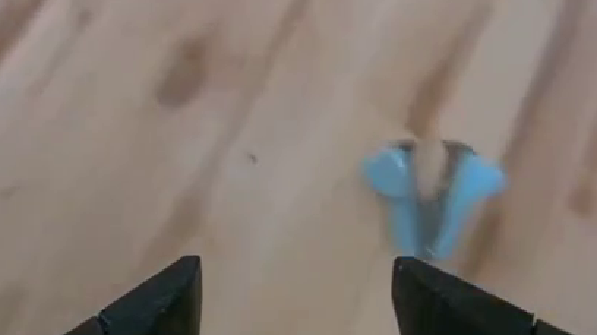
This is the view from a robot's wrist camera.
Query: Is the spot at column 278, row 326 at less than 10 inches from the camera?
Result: Yep.
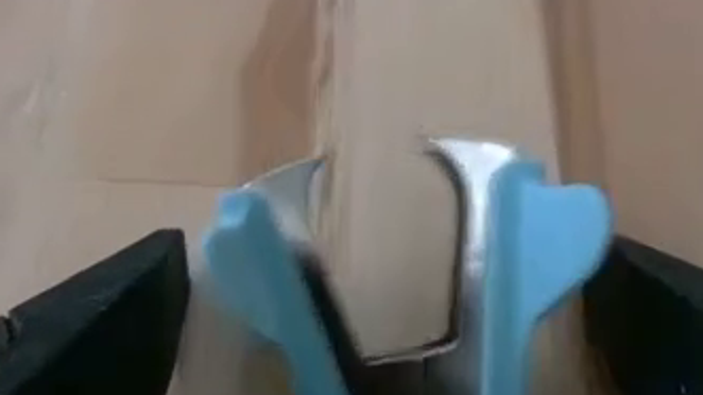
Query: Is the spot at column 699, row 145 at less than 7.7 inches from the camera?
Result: Yep.
